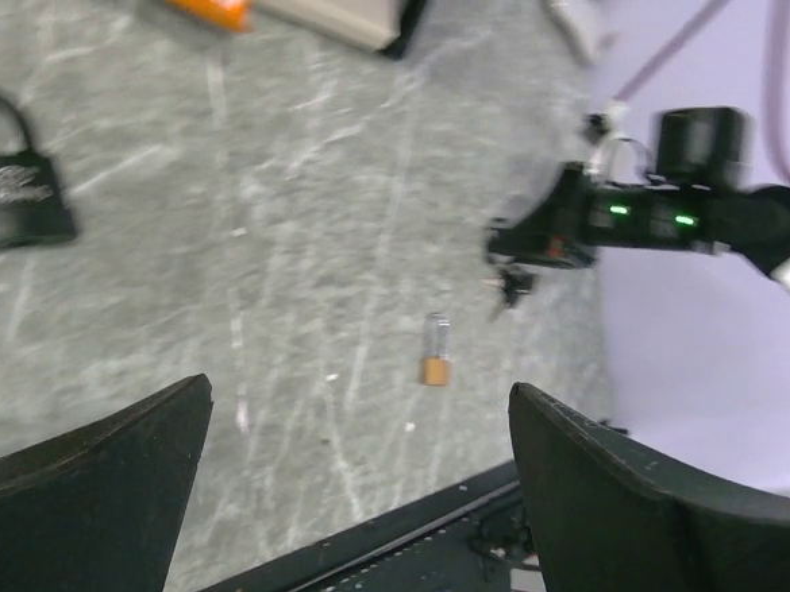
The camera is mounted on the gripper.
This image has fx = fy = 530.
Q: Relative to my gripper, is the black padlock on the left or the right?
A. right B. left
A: B
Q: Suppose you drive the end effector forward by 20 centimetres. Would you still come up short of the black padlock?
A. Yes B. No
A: B
